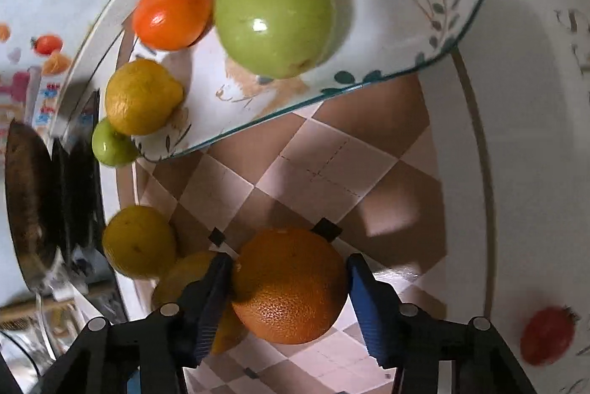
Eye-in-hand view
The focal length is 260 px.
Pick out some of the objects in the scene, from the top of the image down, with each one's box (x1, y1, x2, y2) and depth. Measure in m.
yellow lemon: [105, 59, 184, 136]; 0.142 m
green apple: [92, 118, 139, 167]; 0.187 m
yellow lemon: [102, 205, 177, 279]; 0.163 m

